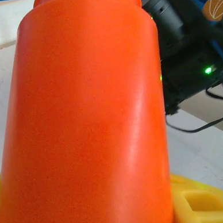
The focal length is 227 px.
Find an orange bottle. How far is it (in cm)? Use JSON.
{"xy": [84, 104], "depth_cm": 5.9}
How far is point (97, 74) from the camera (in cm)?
6.1
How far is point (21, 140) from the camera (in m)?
0.062
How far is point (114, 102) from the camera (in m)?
0.060
